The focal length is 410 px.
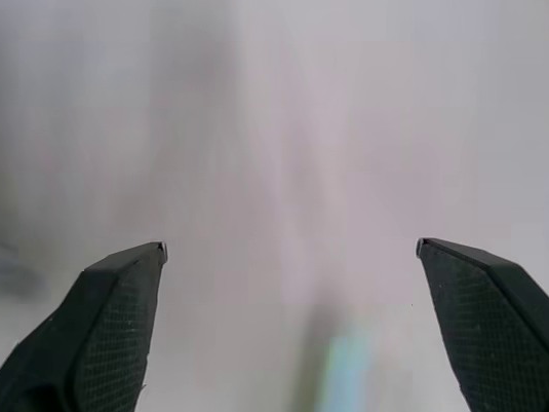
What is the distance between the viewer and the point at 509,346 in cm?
6.5

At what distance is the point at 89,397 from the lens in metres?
0.060

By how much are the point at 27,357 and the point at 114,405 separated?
1.8 centimetres

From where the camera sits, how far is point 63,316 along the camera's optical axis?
6.4cm

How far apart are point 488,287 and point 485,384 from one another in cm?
1.7

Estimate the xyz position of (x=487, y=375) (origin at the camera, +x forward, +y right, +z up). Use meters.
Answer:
(0.070, 0.038, -0.030)

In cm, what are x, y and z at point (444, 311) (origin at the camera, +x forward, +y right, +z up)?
(8.9, 3.8, -2.4)

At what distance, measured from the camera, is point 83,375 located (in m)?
0.059

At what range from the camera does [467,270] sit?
79 millimetres

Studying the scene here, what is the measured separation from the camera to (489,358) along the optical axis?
7.0 cm

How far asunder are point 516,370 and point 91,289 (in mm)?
71

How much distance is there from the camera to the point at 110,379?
0.217ft

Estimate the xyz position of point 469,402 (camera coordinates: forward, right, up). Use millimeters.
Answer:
(75, 37, -38)

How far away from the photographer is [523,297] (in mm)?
66

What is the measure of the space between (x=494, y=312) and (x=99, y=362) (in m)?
0.067

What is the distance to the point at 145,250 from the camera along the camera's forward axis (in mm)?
93
